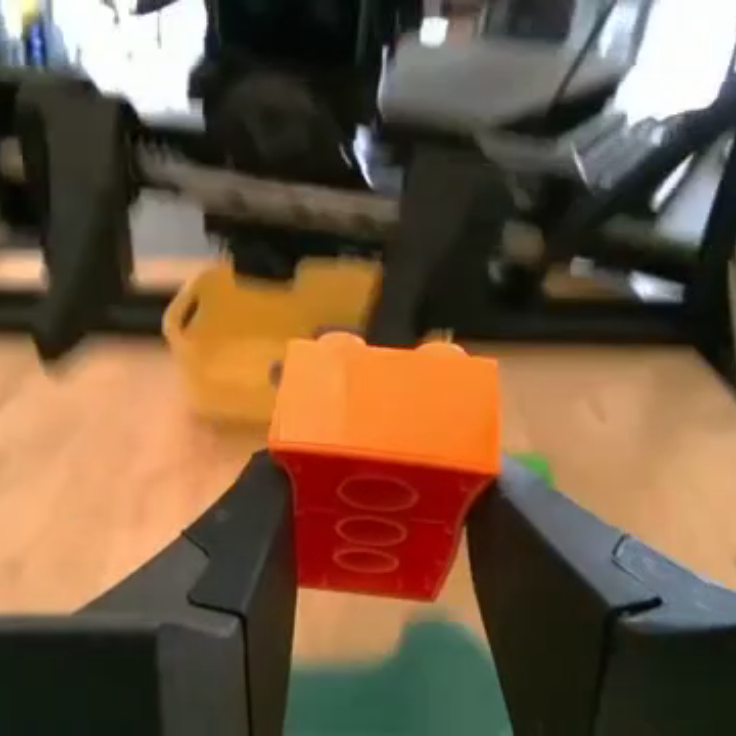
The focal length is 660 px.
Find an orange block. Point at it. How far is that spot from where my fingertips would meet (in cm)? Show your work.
Where the fingertips would meet: at (384, 490), depth ≈ 11.0 cm
Orange block: at (383, 440), depth ≈ 9.3 cm
Forward = object depth − fingertip depth = 9.3 − 11.0 = -1.7 cm
Right of the fingertips ≈ -0.2 cm
Down from the fingertips ≈ -1.0 cm
Straight-line distance = √(forward² + right² + down²) = √((-1.7)² + (-0.2)² + (-1.0)²) = 2.0 cm
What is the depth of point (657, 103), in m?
1.062
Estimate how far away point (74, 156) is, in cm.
18.1
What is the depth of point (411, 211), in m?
0.177
